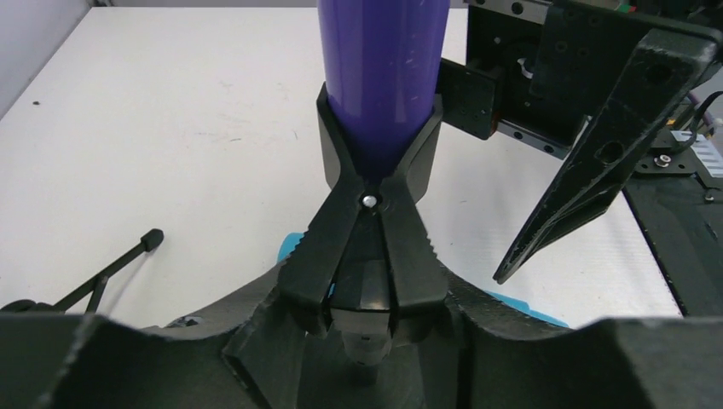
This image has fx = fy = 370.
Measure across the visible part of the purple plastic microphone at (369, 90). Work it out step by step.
True span: about 3.3 cm
Opposite edges: (327, 90), (434, 90)
Span in pixels = 434 - 327 = 107 px
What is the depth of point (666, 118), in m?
0.142
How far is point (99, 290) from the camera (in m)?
0.277
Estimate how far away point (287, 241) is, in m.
0.303
